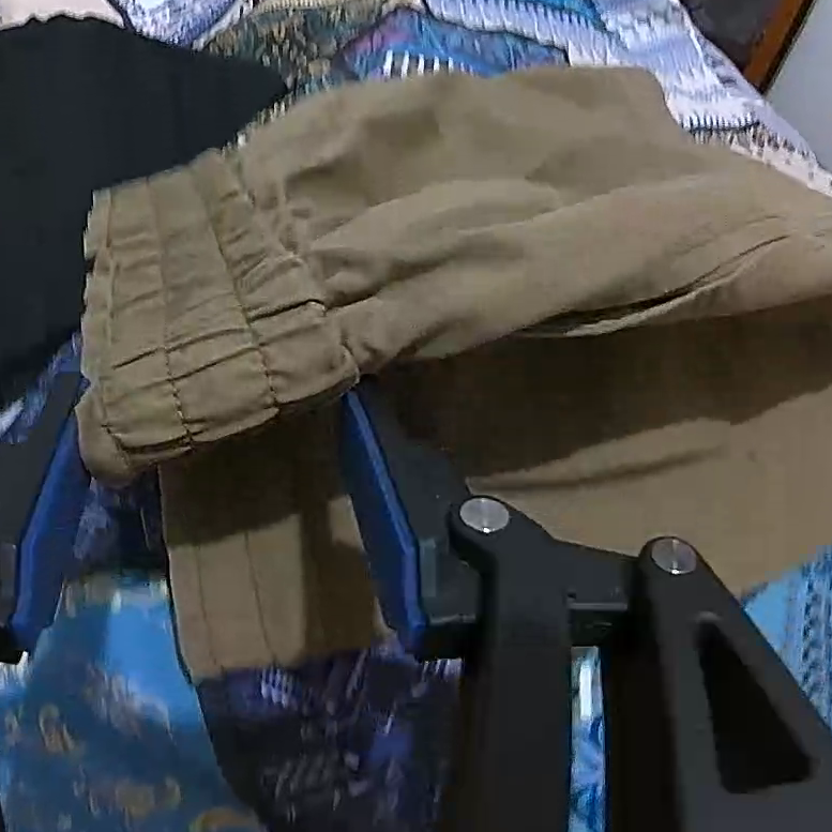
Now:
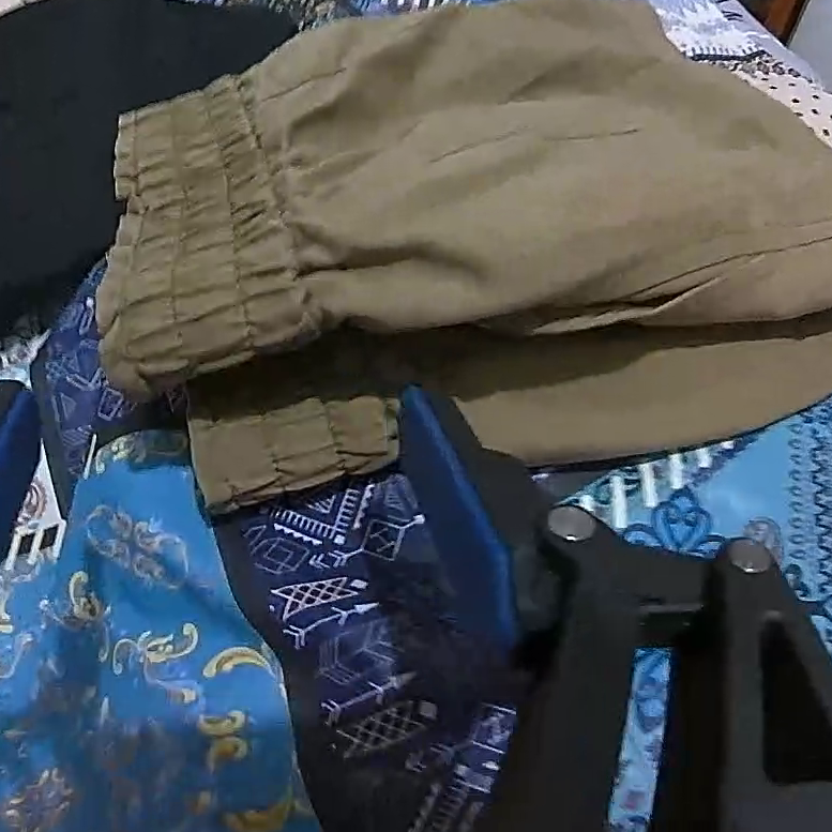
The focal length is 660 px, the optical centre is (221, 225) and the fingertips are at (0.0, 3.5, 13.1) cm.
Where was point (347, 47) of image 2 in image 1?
[345, 110]
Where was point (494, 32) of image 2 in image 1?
[499, 106]
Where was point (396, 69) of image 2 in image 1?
[399, 136]
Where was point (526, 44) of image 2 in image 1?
[531, 121]
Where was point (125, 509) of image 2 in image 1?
[101, 660]
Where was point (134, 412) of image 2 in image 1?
[107, 543]
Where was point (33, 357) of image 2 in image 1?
out of view
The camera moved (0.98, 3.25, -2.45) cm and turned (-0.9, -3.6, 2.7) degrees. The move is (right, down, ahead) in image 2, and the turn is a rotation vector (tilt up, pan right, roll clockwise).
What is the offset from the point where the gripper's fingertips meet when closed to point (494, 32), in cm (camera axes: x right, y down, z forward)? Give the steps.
In image 1: (499, 106)
Lens distortion: too large to triangulate
Depth by eye ≈ 25.2 cm
Right of the camera ≈ 11.5 cm
Down from the camera ≈ -8.1 cm
From the fingertips = (right, down, depth) - fingertips = (11.5, -8.1, 25.2) - (0.0, 3.5, 13.1) = (11.5, -11.6, 12.1) cm
Between the fingers? no
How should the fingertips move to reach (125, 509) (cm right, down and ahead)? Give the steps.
In image 1: (101, 660)
Lens distortion: too large to triangulate
Depth by eye ≈ 17.0 cm
Right of the camera ≈ -2.7 cm
Down from the camera ≈ 7.9 cm
From the fingertips = (right, down, depth) - fingertips = (-2.7, 7.9, 17.0) - (0.0, 3.5, 13.1) = (-2.7, 4.4, 3.9) cm
Between the fingers? no
